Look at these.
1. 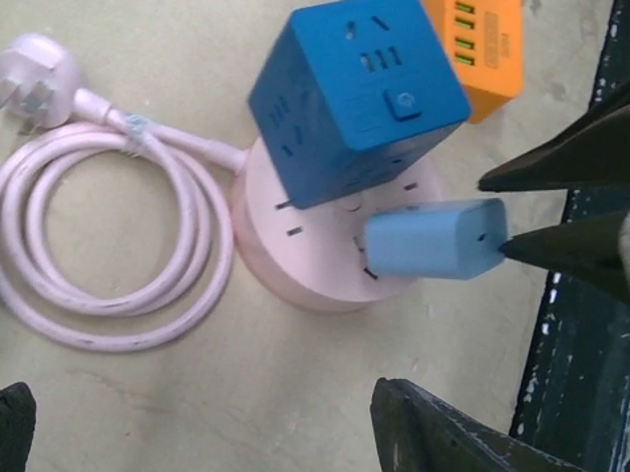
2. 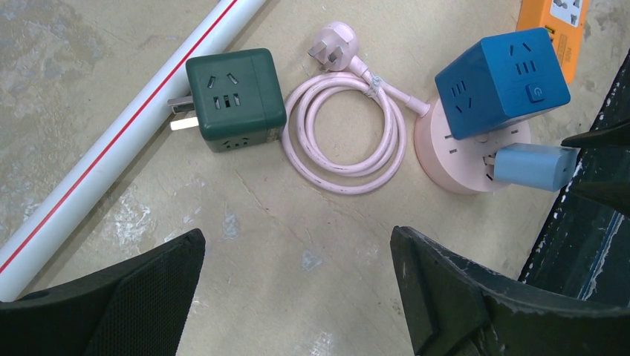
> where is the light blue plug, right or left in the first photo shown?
Right
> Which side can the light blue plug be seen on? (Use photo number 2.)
Right
